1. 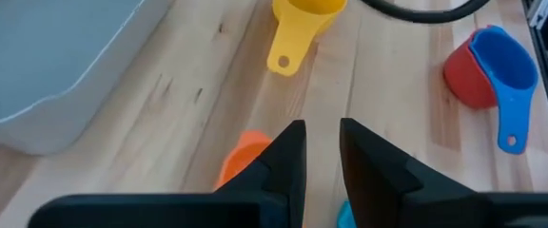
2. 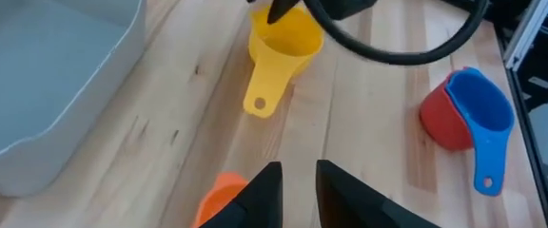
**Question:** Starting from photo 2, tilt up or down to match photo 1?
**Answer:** down

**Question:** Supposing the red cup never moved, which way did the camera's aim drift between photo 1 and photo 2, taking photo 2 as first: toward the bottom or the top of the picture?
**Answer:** the bottom

